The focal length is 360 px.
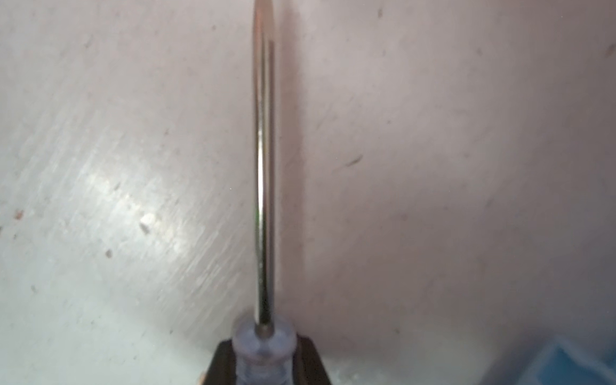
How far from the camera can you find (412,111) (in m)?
0.085

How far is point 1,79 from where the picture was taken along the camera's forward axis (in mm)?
75

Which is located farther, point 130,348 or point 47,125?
point 130,348

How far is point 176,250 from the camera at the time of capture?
0.302ft

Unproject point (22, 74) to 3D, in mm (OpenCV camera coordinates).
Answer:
(-69, -26, 75)

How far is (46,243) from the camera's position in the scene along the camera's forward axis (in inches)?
3.50

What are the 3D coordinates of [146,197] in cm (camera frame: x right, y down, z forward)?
(-4.1, 0.1, 8.7)

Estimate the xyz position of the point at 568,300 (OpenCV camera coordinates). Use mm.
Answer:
(64, 24, 102)

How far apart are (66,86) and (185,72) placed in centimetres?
2.9

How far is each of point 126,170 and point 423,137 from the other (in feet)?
0.237

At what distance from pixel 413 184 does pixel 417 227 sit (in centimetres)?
1.0

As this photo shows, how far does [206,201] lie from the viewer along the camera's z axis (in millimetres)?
89

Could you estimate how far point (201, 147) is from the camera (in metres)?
0.084

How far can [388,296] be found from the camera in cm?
9.9

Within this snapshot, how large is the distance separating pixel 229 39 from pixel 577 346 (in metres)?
0.113

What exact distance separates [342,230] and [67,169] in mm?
71

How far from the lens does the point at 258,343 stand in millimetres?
91

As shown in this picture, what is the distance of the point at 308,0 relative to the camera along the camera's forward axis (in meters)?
0.076

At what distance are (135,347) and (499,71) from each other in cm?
11.4
